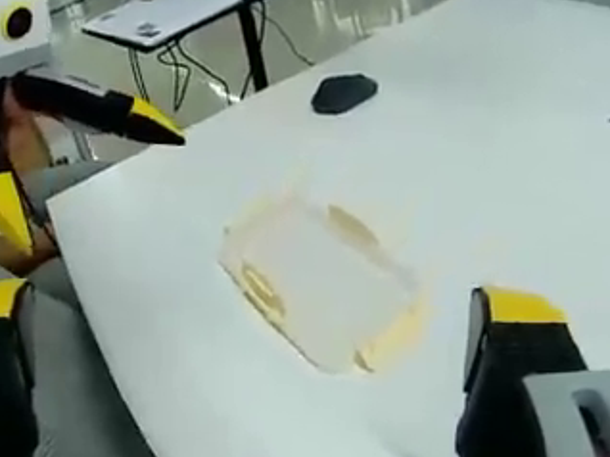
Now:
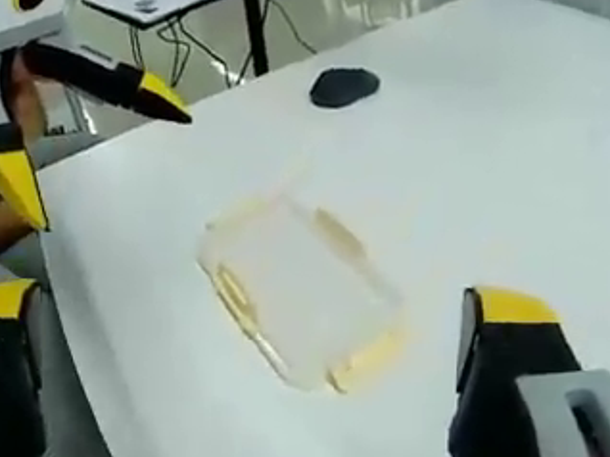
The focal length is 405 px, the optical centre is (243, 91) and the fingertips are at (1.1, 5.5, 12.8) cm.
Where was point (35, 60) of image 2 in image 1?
[25, 93]
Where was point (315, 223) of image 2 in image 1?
[329, 220]
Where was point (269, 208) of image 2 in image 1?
[282, 209]
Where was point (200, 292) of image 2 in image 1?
[225, 291]
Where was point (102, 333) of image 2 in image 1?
[134, 338]
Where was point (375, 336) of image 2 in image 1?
[396, 317]
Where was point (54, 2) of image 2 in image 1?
[41, 32]
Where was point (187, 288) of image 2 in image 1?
[212, 289]
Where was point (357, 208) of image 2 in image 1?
[365, 203]
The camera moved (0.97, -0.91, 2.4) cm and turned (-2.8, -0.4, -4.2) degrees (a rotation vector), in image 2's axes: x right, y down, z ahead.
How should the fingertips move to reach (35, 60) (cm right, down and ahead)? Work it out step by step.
Match in image 1: (25, 93)
Lens distortion: too large to triangulate
Estimated depth ≈ 28.0 cm
Right of the camera ≈ -15.9 cm
Down from the camera ≈ -2.4 cm
Offset = (right, down, depth) - fingertips = (-15.9, -2.4, 28.0) - (1.1, 5.5, 12.8) = (-17.0, -7.9, 15.2) cm
Between the fingers? no
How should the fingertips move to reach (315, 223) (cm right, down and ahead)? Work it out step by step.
Match in image 1: (329, 220)
Lens distortion: small
Corrected for the turn = (329, 220) rotated by (2.8, 0.4, 4.2) degrees = (322, 205)
Shift in y = 205 - 223 = -18 px
Pixels from centre = 205 - 91 = 114 px
Depth = (focal length · move down - pixels from centre · move ahead) / shift = (405 · (-0.91) - 114 · 2.4) / (-18) = (-368.55 - 273.6) / (-18) = -642.15 / (-18) = 35.7 cm
Right of the camera ≈ 6.6 cm
Down from the camera ≈ 12.2 cm
Offset = (right, down, depth) - fingertips = (6.6, 12.2, 35.7) - (1.1, 5.5, 12.8) = (5.5, 6.7, 22.9) cm
Between the fingers? no
